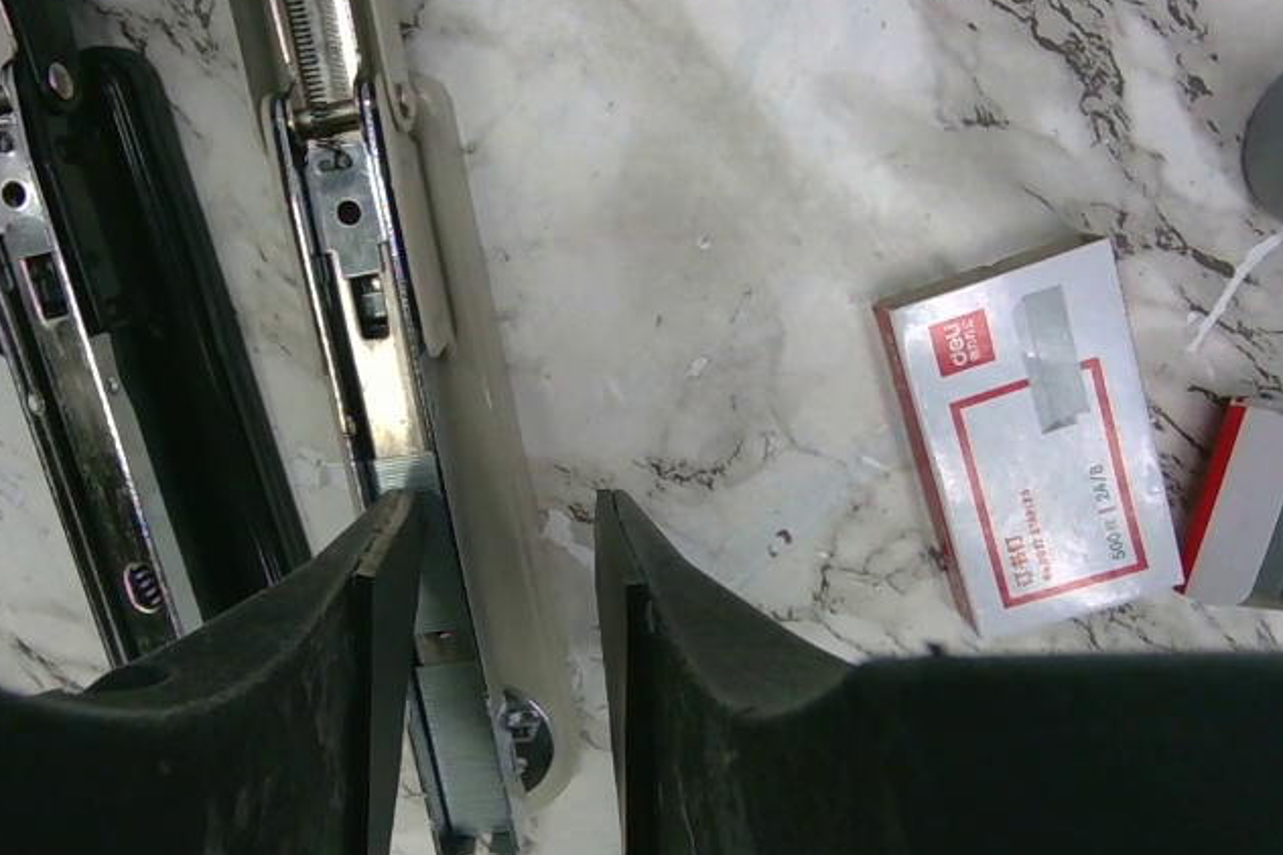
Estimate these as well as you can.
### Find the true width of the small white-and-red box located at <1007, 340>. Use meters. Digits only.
0.040

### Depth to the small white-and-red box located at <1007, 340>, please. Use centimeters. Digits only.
15.6

